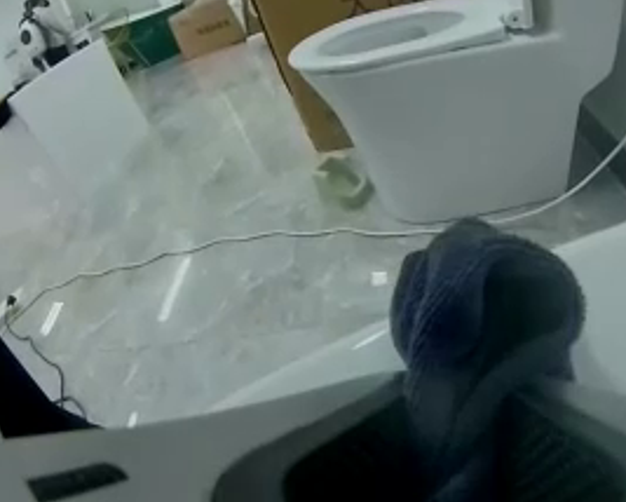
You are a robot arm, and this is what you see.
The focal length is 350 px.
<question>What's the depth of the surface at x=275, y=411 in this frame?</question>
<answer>Roughly 0.091 metres from the viewpoint.</answer>
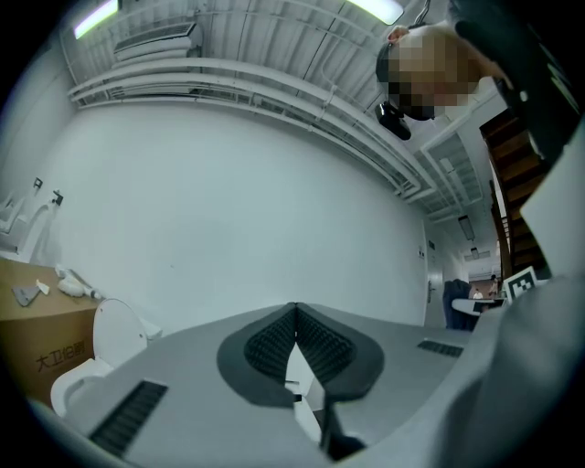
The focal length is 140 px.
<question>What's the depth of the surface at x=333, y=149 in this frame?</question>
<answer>Roughly 1.308 metres from the viewpoint.</answer>
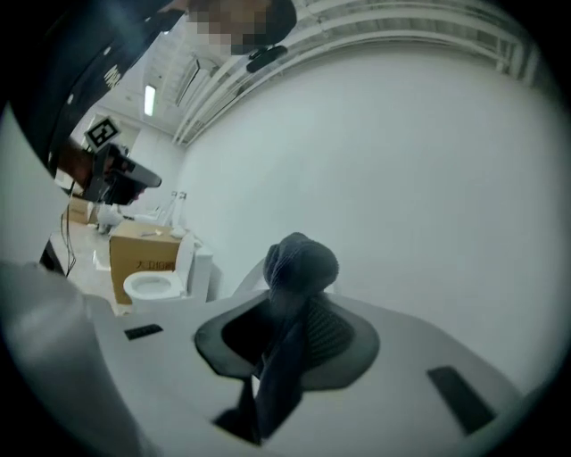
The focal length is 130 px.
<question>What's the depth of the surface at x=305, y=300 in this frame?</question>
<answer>Roughly 0.090 metres from the viewpoint.</answer>
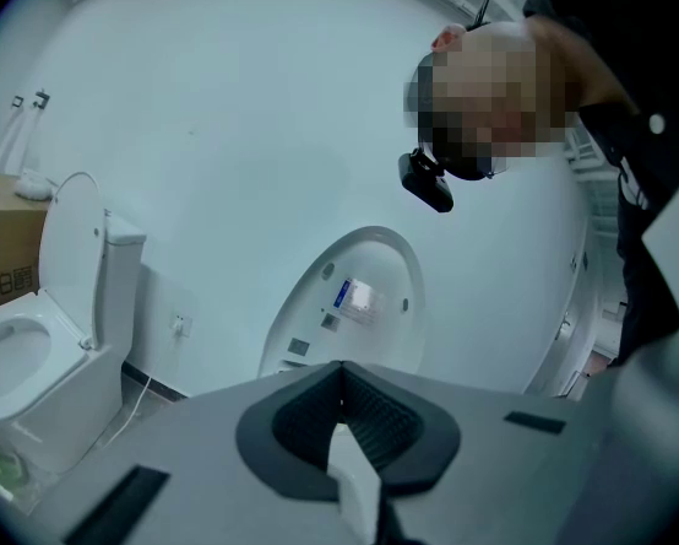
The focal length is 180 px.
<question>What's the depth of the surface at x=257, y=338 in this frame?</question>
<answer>Roughly 0.549 metres from the viewpoint.</answer>
